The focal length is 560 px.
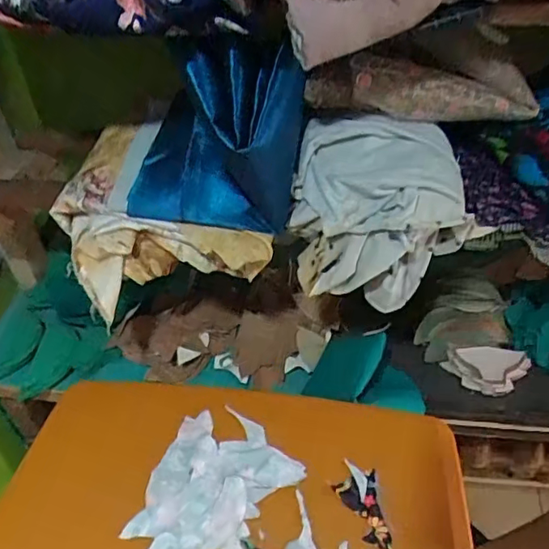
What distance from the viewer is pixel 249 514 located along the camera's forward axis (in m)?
0.567

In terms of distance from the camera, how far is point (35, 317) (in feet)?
2.873

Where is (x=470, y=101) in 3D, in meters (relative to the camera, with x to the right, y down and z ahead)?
(0.208, -0.184, 0.593)

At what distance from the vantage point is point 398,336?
2.608ft

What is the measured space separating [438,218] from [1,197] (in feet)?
1.863

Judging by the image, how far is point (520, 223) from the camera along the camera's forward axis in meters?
0.604

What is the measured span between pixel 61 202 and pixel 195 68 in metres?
0.212

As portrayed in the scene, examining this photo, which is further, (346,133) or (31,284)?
(31,284)

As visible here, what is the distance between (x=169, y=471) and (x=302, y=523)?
0.151 meters

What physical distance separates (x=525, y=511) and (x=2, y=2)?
4.150 ft

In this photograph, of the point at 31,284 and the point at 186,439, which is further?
the point at 31,284

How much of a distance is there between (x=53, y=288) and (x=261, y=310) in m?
0.353

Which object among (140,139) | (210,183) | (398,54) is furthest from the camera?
(140,139)

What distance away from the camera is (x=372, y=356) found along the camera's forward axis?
0.747m

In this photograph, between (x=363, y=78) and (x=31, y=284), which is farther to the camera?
(x=31, y=284)

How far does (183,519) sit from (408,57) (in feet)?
1.673

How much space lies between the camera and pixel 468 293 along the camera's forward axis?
2.653 ft

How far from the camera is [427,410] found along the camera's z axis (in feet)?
2.400

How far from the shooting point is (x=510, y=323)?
0.783 m

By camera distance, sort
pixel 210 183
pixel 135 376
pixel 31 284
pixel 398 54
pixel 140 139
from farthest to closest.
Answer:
pixel 31 284, pixel 135 376, pixel 140 139, pixel 210 183, pixel 398 54

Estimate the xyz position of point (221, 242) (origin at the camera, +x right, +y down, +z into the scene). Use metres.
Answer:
(-0.057, -0.035, 0.605)

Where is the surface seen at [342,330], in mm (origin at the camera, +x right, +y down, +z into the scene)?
(99, 83, 819)

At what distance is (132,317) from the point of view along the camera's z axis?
849 millimetres
